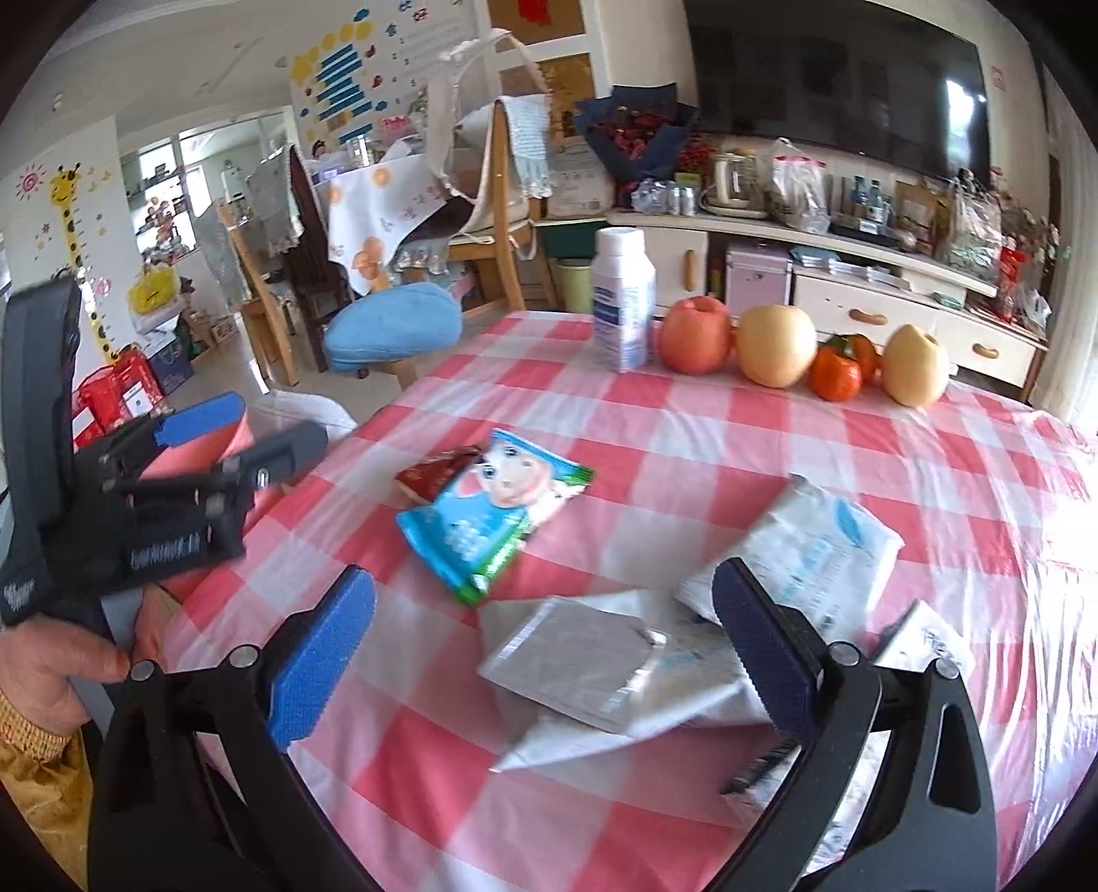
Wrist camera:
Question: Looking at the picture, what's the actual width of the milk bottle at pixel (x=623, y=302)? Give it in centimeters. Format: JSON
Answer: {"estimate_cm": 5.9}

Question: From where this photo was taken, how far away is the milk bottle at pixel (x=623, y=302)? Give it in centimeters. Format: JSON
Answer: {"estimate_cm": 35.6}

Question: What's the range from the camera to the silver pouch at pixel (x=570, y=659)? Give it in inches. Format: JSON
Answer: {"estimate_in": 6.2}

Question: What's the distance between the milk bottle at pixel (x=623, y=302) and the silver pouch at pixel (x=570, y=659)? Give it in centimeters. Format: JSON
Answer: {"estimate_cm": 30.0}

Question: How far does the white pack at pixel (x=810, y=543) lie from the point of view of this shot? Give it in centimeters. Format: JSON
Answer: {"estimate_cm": 19.3}

